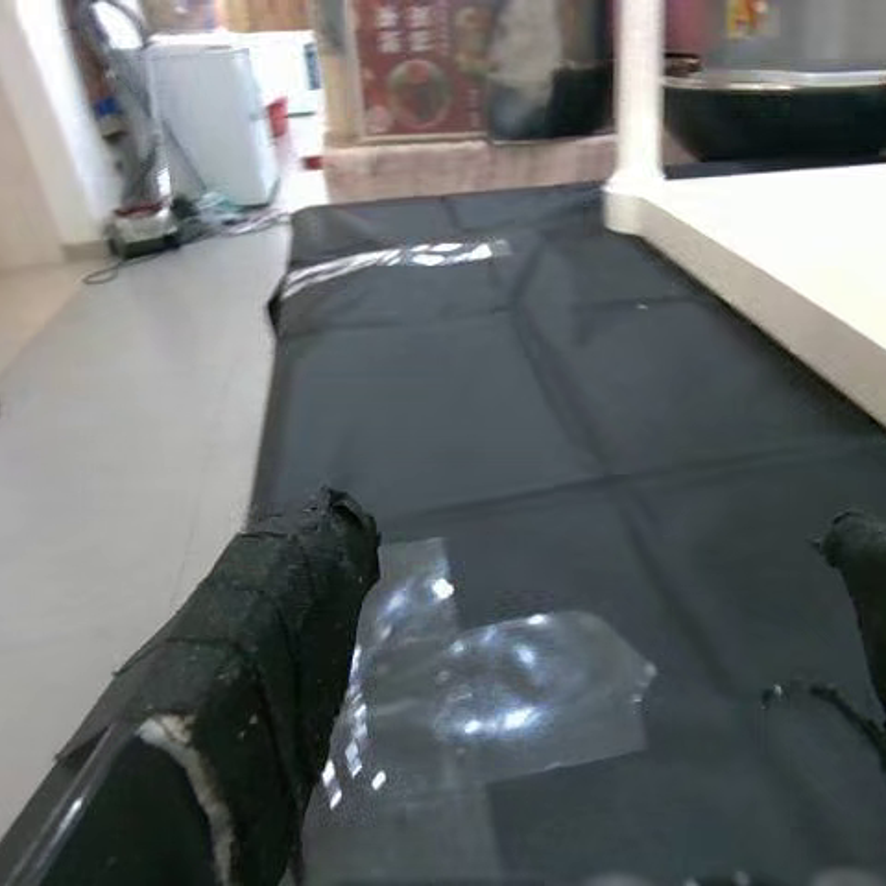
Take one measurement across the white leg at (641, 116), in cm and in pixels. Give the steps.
Actual size: about 3.7 cm
Edges: (616, 115), (661, 118)
Apparent size = sqrt((661 - 616)^2 + (118 - 115)^2) = 45 px
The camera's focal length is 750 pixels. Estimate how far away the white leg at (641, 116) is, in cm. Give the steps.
Distance from the camera = focal length * actual size / apparent size = 750 * 3.7 / 45 = 61.7 cm
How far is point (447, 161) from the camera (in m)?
1.070
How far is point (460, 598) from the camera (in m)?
0.256
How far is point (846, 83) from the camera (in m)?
0.776
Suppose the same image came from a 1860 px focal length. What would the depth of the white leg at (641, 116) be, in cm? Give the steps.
Distance from the camera = focal length * actual size / apparent size = 1860 * 3.7 / 45 = 152.9 cm
